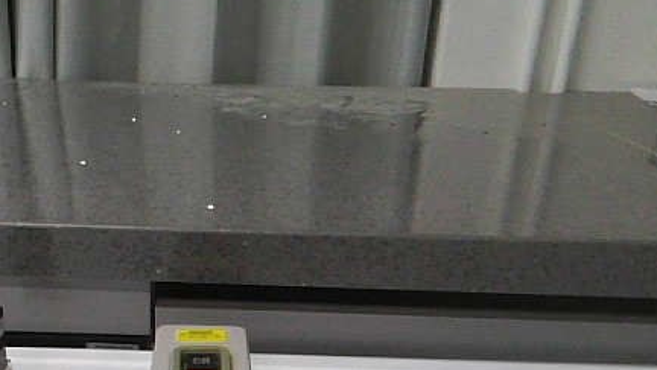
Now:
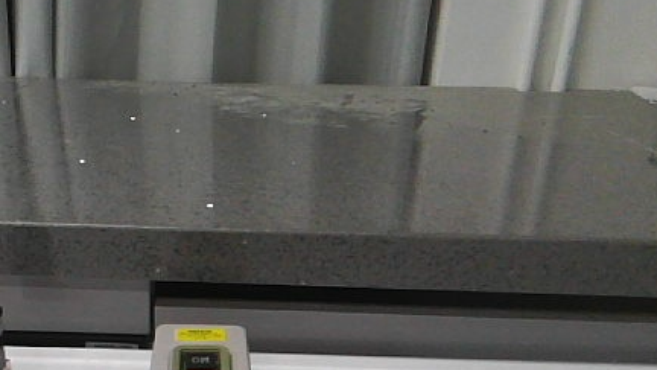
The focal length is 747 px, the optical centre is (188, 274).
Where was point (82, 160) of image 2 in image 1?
[83, 161]
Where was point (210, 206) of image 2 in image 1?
[211, 207]
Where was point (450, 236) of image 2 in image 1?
[450, 237]
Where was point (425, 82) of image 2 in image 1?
[425, 84]
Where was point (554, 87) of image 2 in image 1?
[554, 88]
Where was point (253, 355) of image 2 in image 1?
[253, 356]
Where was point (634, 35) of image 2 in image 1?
[634, 37]
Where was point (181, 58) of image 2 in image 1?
[182, 60]
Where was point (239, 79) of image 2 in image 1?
[239, 81]
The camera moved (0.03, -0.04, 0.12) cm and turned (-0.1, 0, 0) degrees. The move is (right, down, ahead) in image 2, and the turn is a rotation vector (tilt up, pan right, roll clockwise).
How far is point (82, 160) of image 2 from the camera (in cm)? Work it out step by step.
Match in image 1: (83, 161)
Lens distortion: small
Without the rotation = (83, 161) rotated by (0.1, 0, 0) degrees = (83, 160)
Parallax in x = 83 - 82 = 1 px, too small to triangulate
Depth ≈ 66.0 cm
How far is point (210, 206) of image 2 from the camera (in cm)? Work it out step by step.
Match in image 1: (211, 207)
Lens distortion: small
Without the rotation = (211, 207) rotated by (0.1, 0, 0) degrees = (211, 206)
Parallax in x = 211 - 210 = 1 px, too small to triangulate
Depth ≈ 54.5 cm
